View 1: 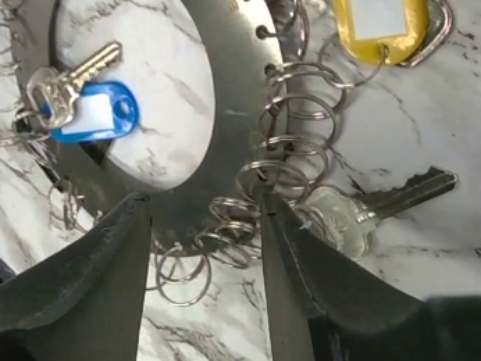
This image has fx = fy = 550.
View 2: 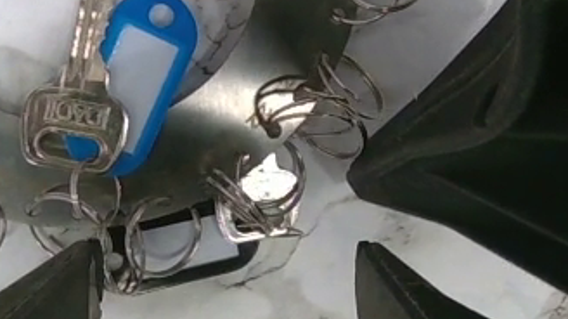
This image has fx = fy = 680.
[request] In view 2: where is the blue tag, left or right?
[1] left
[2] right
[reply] [1]
